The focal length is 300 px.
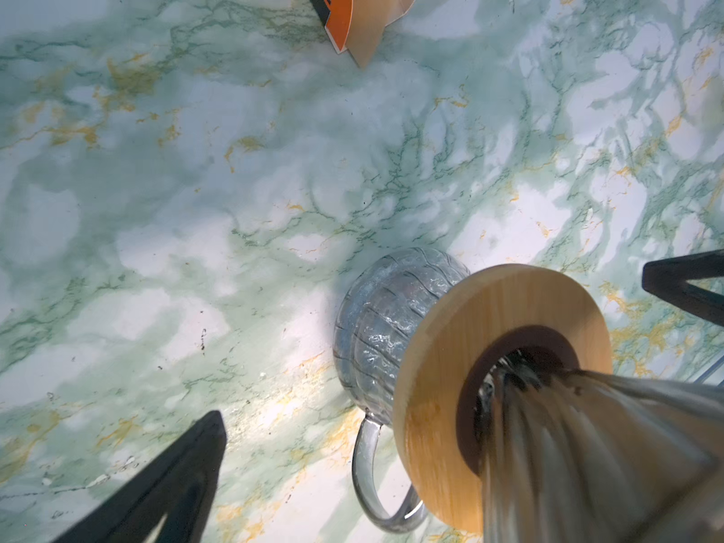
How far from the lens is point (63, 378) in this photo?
0.169 m

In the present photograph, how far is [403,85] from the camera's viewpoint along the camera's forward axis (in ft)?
0.630

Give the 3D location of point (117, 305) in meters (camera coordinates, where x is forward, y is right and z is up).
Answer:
(0.170, -0.131, -0.017)

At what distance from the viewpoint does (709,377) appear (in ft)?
1.138

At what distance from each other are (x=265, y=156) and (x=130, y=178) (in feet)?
0.228

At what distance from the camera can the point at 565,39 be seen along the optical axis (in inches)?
8.69

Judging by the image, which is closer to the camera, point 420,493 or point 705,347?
point 420,493

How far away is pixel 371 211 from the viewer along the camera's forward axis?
201 mm

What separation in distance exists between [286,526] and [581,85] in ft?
1.245

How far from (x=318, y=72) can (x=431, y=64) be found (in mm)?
77

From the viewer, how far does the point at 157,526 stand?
3.20 inches

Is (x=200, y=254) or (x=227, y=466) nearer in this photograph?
(x=200, y=254)

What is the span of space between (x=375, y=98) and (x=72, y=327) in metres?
0.208

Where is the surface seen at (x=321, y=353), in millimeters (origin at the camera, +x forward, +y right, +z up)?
(208, -26, -50)

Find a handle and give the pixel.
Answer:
(364, 467)

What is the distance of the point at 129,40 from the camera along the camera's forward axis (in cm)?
15.0

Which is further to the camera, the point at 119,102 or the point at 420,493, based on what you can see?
the point at 119,102

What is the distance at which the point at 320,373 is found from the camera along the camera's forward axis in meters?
0.210
